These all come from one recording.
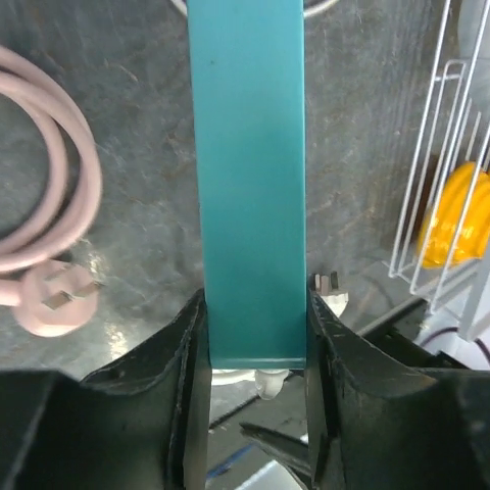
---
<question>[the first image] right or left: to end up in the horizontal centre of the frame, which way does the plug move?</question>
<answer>right</answer>
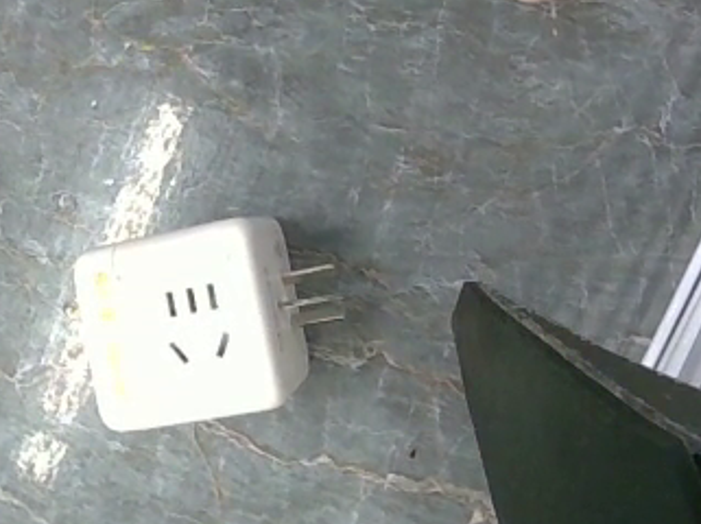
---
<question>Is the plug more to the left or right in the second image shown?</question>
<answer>left</answer>
